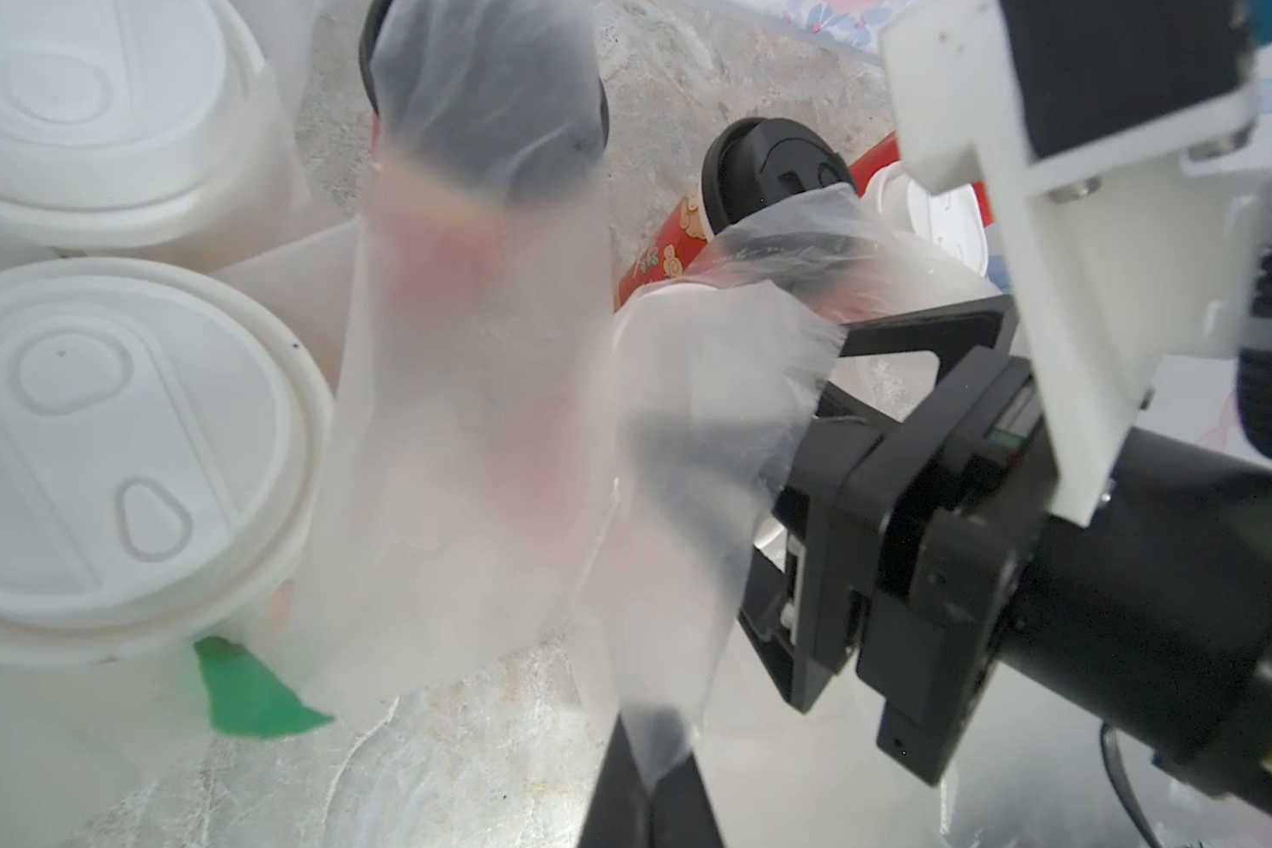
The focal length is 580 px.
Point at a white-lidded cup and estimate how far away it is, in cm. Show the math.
Pixel: (89, 415)
Opposite edges: (88, 258), (88, 665)
Span in the image = 665 - 258 = 407 px
Actual span ≈ 8.4 cm
Distance = focal length · actual span / span in the image = 580 · 8.4 / 407 = 12.0 cm
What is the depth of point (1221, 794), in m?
0.101
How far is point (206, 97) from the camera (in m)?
0.151
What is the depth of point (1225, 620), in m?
0.094
